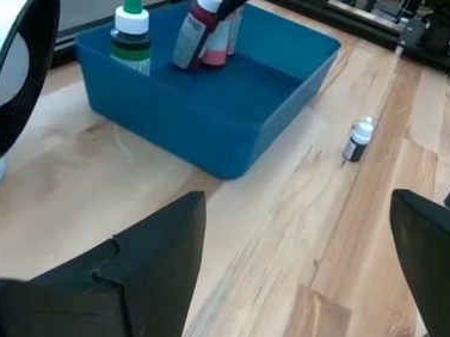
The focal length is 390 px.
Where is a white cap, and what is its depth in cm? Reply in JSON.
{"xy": [133, 23], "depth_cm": 32.0}
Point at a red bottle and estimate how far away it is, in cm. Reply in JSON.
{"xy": [201, 20], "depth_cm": 41.9}
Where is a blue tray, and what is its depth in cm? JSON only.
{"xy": [211, 115], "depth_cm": 29.9}
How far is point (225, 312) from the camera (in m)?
0.244
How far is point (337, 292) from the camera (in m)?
0.276
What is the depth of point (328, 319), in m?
0.257
